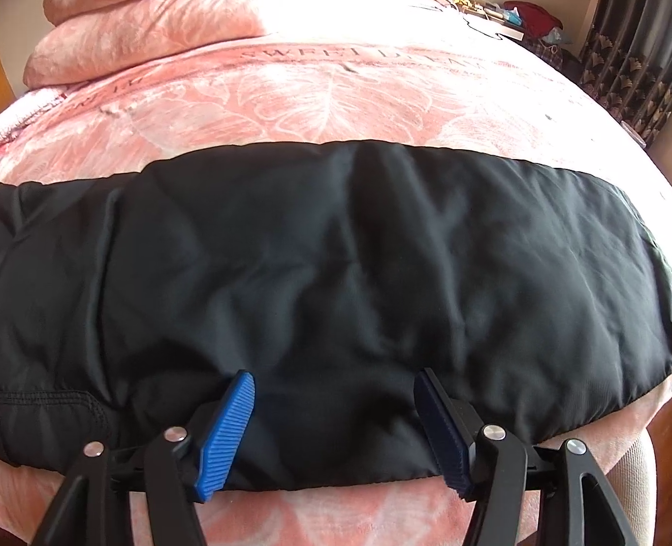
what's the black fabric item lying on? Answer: a pink blanket on a bed
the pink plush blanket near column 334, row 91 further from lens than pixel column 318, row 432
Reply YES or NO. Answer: YES
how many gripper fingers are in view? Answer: two
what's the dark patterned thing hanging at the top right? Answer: It's a curtain.
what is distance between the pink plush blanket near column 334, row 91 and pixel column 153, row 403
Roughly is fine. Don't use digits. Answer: Thirty-two centimetres
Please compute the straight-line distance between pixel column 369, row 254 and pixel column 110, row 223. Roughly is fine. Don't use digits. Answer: Fourteen centimetres
